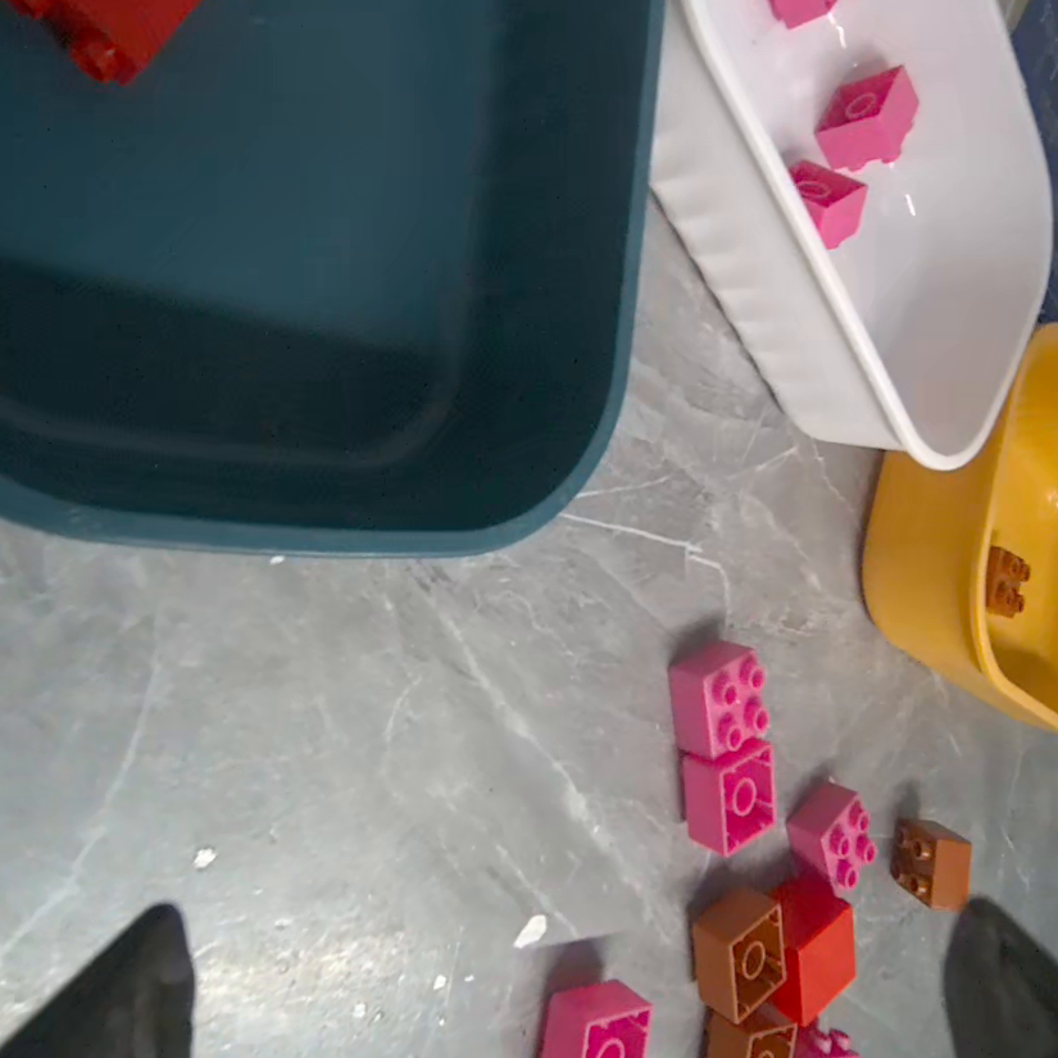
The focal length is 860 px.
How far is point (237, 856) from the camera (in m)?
0.225
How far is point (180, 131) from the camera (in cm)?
20.8
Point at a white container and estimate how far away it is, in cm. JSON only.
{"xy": [940, 321], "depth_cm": 39.7}
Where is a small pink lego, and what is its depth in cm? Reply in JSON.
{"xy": [872, 113], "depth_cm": 36.0}
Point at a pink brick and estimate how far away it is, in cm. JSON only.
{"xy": [726, 786], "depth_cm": 32.4}
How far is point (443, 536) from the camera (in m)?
0.185
